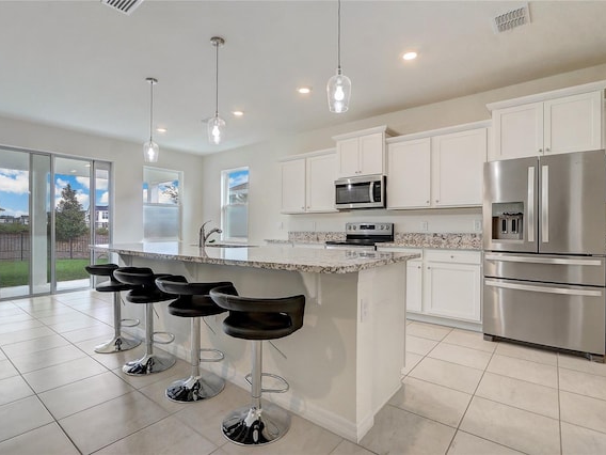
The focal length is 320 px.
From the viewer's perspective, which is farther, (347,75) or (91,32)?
(347,75)

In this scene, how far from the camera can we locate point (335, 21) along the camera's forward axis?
2.48 m

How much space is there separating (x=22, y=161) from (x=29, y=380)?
13.4 feet

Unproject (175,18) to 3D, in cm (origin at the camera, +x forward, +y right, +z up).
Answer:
(246, -98, 161)

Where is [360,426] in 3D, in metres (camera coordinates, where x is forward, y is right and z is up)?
(1.70, 0.31, -1.07)

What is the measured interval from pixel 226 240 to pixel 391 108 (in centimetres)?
418

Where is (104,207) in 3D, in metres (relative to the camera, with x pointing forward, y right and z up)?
(5.74, -3.59, 0.36)

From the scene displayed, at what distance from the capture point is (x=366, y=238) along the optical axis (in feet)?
14.9

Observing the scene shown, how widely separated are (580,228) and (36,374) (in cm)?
458

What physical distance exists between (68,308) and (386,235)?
14.8 ft

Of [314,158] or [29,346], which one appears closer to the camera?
[29,346]

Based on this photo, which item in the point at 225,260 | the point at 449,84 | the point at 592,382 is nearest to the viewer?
the point at 225,260

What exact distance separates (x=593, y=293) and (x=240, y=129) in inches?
191

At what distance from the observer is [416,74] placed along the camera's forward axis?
3.30m

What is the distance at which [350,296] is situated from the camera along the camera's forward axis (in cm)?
170

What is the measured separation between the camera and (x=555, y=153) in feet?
9.81

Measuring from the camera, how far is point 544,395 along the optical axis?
214 centimetres

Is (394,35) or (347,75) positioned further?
(347,75)

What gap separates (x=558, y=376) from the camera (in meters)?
2.42

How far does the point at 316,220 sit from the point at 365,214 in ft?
3.02

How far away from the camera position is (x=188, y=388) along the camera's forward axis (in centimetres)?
213

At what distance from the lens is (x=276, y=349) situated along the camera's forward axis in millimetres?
2047

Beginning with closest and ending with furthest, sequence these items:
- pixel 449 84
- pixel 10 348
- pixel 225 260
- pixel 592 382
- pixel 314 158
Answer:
pixel 225 260 → pixel 592 382 → pixel 10 348 → pixel 449 84 → pixel 314 158
